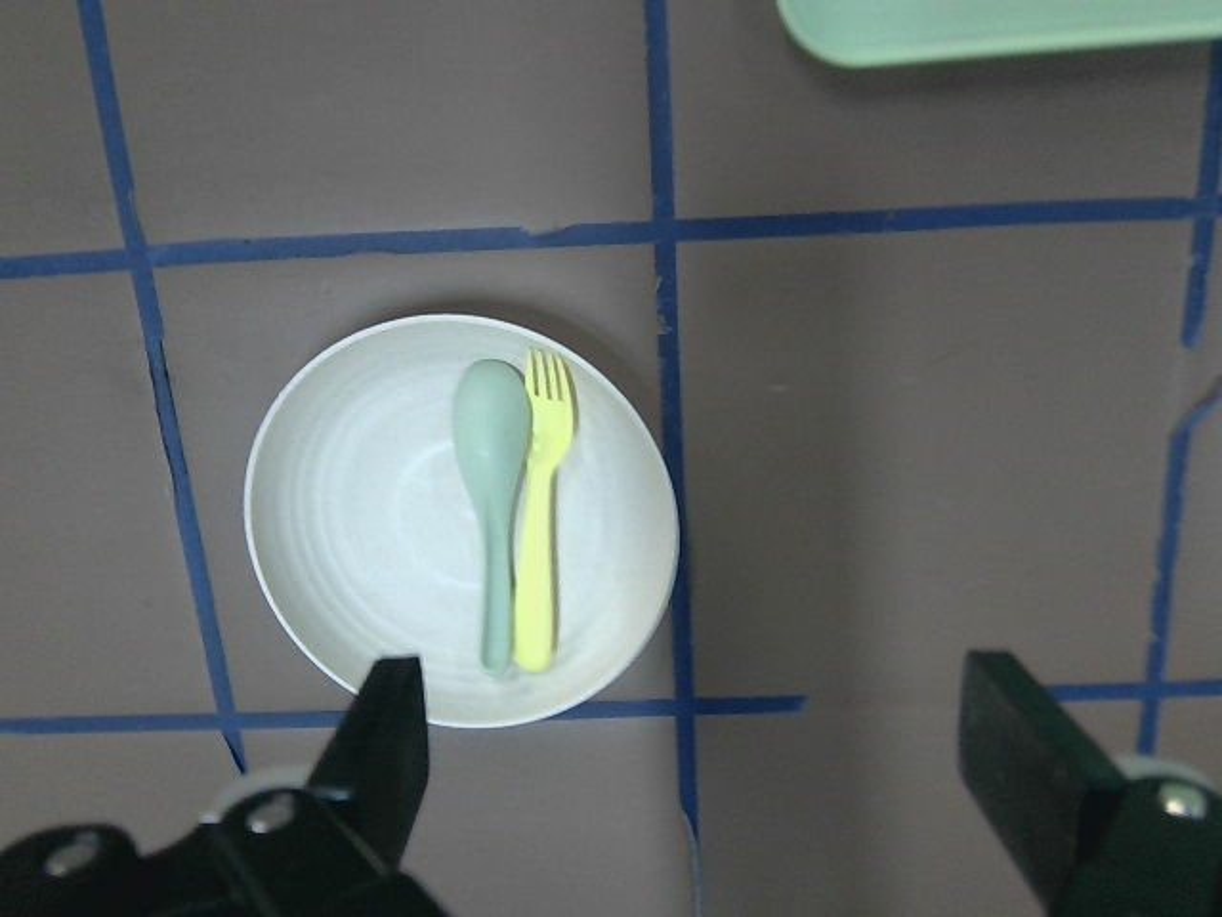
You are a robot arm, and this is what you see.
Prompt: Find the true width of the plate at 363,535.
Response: about 7.9 in

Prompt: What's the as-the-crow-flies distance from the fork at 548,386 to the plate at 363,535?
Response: about 4.8 in

